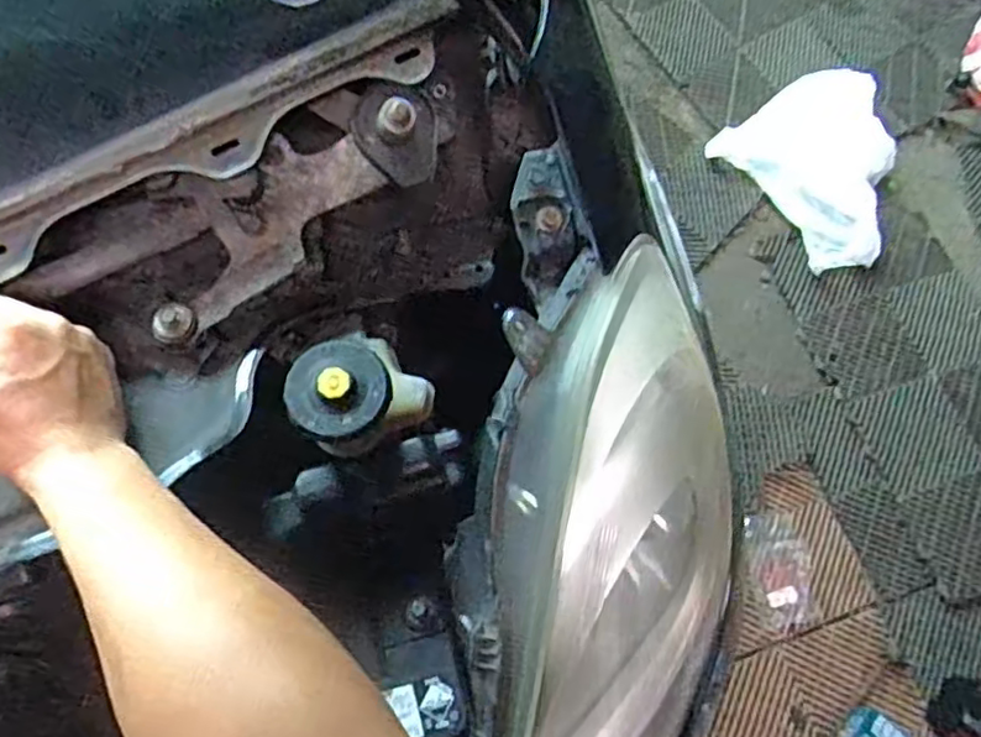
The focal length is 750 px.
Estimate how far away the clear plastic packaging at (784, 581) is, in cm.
137.5
